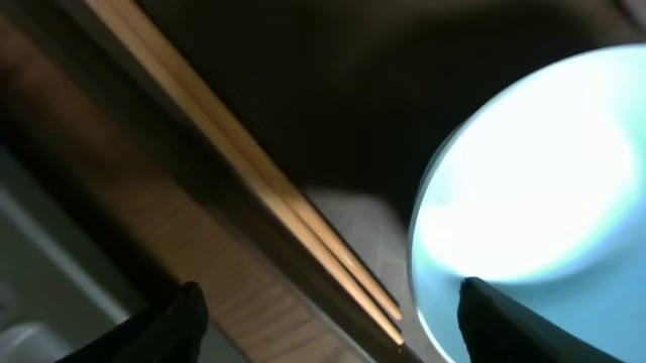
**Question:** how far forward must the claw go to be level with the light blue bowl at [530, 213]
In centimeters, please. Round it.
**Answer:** 5

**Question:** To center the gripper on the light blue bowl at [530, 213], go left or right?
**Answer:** right

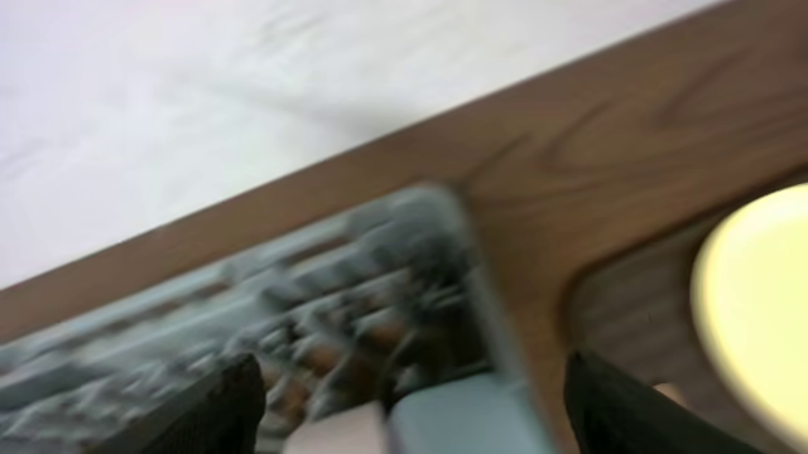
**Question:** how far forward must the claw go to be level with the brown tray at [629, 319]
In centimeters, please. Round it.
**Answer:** 16

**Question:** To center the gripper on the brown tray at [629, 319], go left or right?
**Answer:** right

